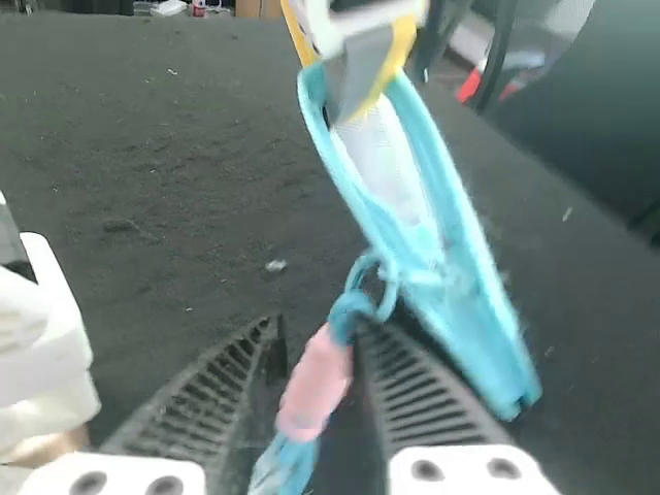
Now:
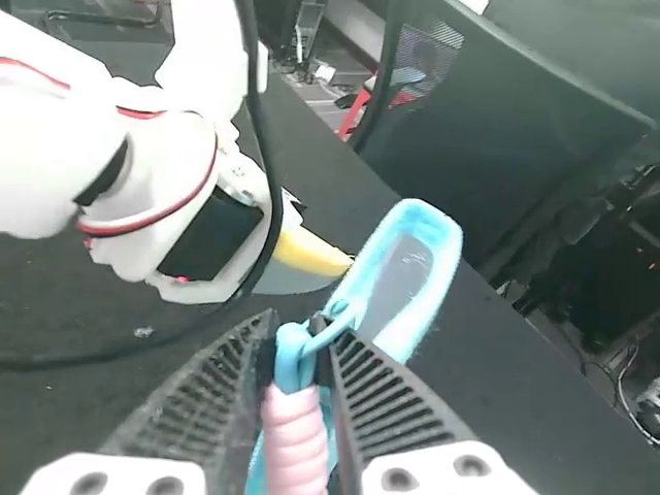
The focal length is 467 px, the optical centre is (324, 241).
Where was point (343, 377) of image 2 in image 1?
on the gripper
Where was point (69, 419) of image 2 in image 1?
[204, 340]
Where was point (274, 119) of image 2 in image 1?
hidden
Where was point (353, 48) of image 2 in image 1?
[457, 56]
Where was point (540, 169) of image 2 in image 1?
out of view
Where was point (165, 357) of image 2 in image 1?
[298, 292]
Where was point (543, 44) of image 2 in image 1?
out of view
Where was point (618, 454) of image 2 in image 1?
out of view
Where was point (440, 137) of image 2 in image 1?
[581, 103]
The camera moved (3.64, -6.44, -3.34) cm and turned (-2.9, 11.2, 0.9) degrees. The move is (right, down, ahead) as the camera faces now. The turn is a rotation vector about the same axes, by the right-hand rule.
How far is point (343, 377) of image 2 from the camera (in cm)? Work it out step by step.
Same point in image 1: it moves with the camera, so can't triangulate
Depth: about 10.2 cm
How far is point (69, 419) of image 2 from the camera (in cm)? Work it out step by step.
Same point in image 1: (204, 340)
Lens distortion: small
Corrected for the turn = (204, 340) rotated by (2.9, -11.2, -0.9) degrees = (103, 325)
Parallax in y = 325 - 419 = -94 px
Pixels from centre = 325 - 241 = 84 px
Depth = (focal length * move down - pixels from centre * move ahead) / parallax = (467 * (-6.44) - 84 * (-3.34)) / (-94) = (-3007.48 - (-280.56)) / (-94) = -2726.92 / (-94) = 29.0 cm
